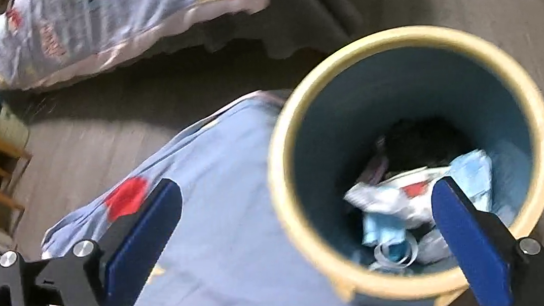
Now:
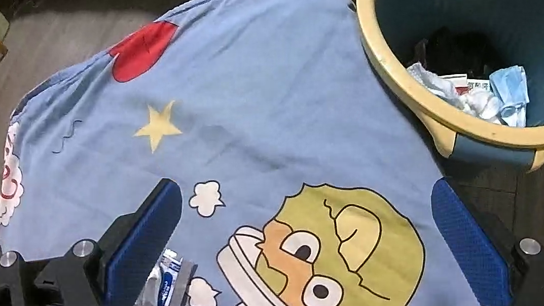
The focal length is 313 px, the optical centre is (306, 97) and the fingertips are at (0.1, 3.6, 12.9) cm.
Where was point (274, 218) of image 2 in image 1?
out of view
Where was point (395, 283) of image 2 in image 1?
out of view
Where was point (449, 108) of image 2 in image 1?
[352, 264]
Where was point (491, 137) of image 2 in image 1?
[384, 292]
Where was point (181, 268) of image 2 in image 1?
out of view
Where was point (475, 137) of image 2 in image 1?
[369, 293]
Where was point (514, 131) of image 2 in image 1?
[411, 281]
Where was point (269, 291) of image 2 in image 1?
out of view
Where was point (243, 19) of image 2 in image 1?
[193, 177]
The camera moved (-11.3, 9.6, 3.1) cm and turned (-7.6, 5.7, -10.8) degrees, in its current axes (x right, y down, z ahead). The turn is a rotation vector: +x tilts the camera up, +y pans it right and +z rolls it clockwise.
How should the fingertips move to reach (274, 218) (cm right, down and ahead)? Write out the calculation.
In image 1: out of view, so can't triangulate
Depth by eye ≈ 21.7 cm
Right of the camera ≈ -2.4 cm
Down from the camera ≈ 8.9 cm
From the fingertips = (right, down, depth) - fingertips = (-2.4, 8.9, 21.7) - (0.1, 3.6, 12.9) = (-2.5, 5.3, 8.8) cm
Would the fingertips close on that exact spot? no
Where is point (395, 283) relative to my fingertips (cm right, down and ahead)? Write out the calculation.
In image 1: out of view, so can't triangulate
Depth by eye ≈ 17.9 cm
Right of the camera ≈ 6.1 cm
Down from the camera ≈ 12.7 cm
From the fingertips = (right, down, depth) - fingertips = (6.1, 12.7, 17.9) - (0.1, 3.6, 12.9) = (6.0, 9.1, 5.0) cm
Would the fingertips close on that exact spot? no
